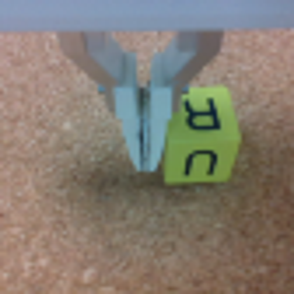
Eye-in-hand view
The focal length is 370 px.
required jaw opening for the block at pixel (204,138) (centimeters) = 3.0
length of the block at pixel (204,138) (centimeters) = 4.5
